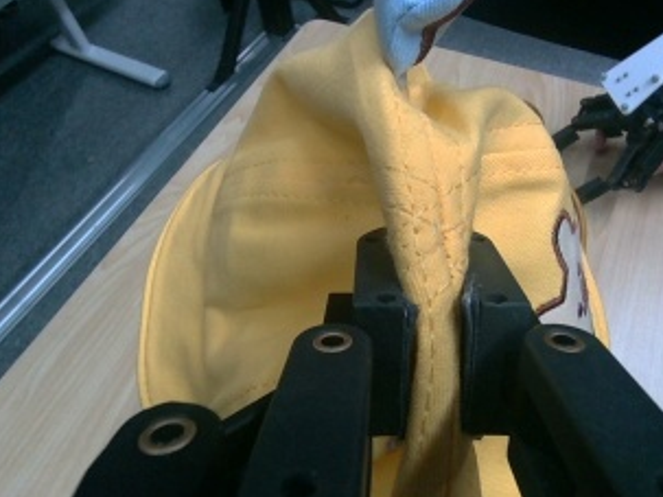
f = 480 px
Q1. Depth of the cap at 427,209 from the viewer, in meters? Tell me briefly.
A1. 0.090 m.

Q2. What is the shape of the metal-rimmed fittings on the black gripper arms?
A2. Round, like rings

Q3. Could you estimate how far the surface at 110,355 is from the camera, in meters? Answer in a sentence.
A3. It's 0.471 m away.

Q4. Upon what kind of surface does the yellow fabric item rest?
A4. A light wood-grain tabletop

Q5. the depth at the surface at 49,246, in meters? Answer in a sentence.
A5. The camera is 1.344 m from the surface at 49,246.

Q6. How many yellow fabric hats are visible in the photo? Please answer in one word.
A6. One

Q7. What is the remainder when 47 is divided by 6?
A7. The remainder is 5

